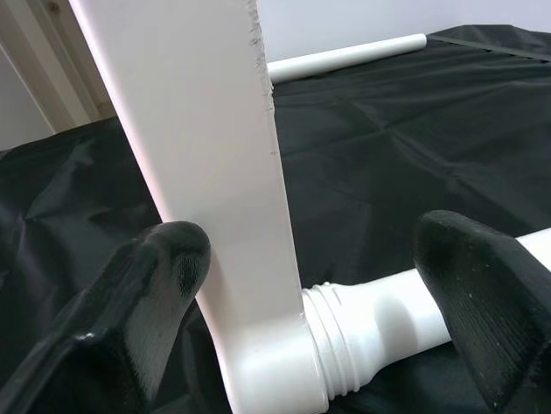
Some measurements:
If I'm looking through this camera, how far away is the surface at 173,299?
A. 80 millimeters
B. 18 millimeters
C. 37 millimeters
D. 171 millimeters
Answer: A. 80 millimeters
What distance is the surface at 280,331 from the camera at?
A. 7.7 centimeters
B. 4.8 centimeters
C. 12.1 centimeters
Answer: C. 12.1 centimeters
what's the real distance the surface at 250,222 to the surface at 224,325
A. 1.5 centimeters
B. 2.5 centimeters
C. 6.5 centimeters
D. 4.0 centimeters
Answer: D. 4.0 centimeters
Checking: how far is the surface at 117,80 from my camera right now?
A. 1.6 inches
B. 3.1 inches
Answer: B. 3.1 inches
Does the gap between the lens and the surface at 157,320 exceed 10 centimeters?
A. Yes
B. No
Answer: B. No
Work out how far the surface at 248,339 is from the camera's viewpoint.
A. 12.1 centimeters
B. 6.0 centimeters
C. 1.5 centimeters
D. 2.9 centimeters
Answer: A. 12.1 centimeters
